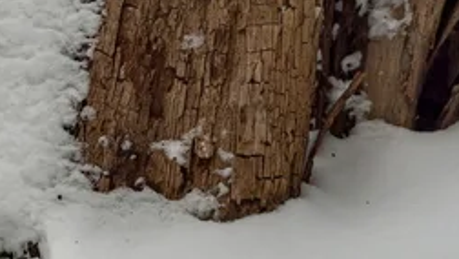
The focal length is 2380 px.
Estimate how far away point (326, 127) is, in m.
2.449
